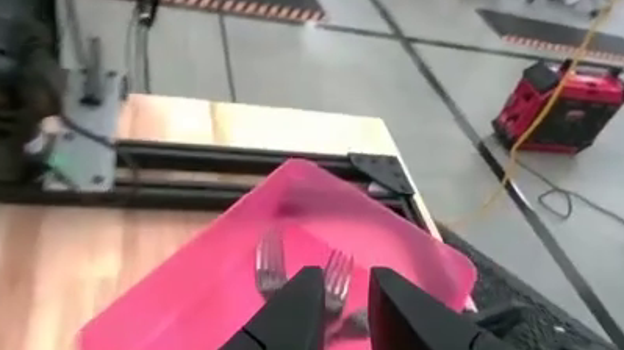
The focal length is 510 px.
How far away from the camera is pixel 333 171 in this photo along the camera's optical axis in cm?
53.4

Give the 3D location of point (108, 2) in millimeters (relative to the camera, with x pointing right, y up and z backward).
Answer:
(-991, 839, -2481)

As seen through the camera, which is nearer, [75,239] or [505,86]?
[75,239]

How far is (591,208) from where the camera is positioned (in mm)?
2279

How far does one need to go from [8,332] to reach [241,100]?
1.895 metres

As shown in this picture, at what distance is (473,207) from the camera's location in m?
2.044

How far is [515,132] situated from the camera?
2387mm

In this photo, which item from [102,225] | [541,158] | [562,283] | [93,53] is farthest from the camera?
[541,158]

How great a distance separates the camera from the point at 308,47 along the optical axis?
2728 millimetres

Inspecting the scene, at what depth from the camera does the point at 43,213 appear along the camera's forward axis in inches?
16.26

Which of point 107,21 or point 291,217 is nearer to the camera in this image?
point 291,217

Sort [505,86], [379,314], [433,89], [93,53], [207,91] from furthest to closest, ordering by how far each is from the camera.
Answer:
[505,86]
[433,89]
[207,91]
[93,53]
[379,314]

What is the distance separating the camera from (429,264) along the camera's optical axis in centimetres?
43.0

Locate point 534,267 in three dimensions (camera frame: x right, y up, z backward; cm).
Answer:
(81.8, -34.5, -187.1)

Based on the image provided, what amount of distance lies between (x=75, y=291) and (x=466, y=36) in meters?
3.409

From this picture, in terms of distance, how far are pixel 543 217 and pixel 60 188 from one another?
2075mm

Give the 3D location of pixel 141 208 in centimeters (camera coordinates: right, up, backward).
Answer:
(-15.1, -3.0, -44.5)

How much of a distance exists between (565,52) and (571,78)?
164.4 centimetres

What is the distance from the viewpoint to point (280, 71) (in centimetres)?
246.8

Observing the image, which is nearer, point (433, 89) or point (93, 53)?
point (93, 53)

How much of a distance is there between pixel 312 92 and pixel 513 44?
6.081 ft

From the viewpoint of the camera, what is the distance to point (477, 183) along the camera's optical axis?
2180mm

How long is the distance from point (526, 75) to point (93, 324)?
2.376 metres
